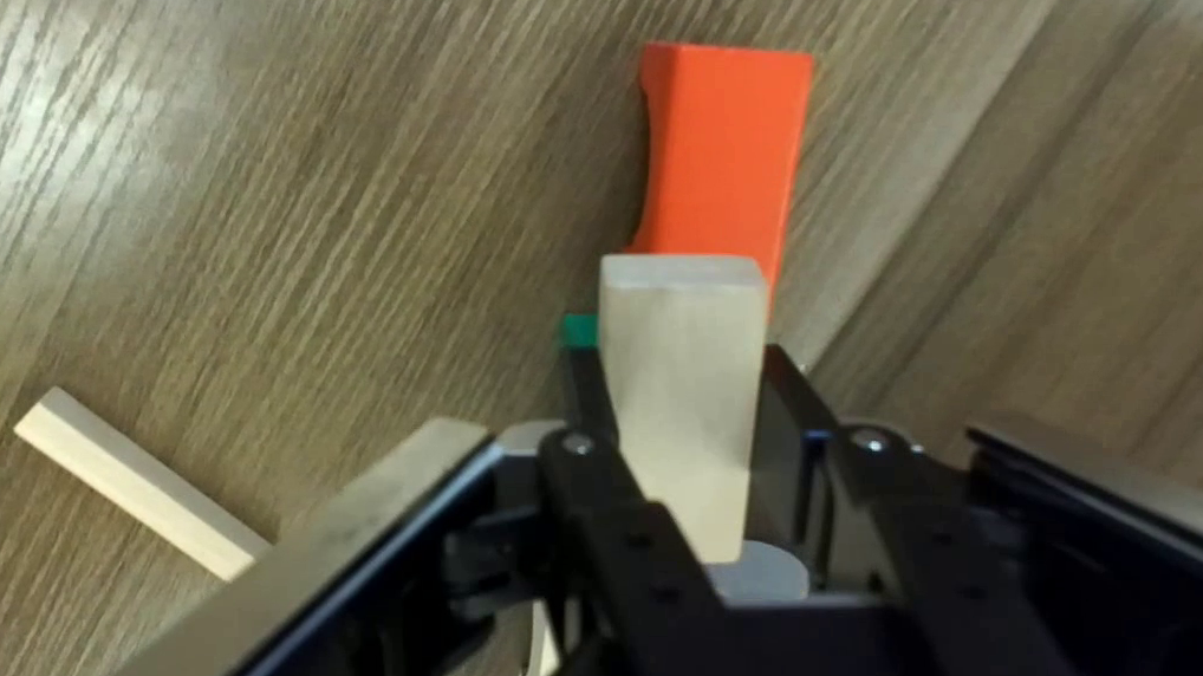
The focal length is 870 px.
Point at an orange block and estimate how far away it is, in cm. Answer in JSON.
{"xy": [727, 95], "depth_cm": 17.8}
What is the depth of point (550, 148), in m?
0.208
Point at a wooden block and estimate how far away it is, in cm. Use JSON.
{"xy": [65, 431], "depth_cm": 20.5}
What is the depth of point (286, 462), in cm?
22.4
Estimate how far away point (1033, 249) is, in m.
0.229
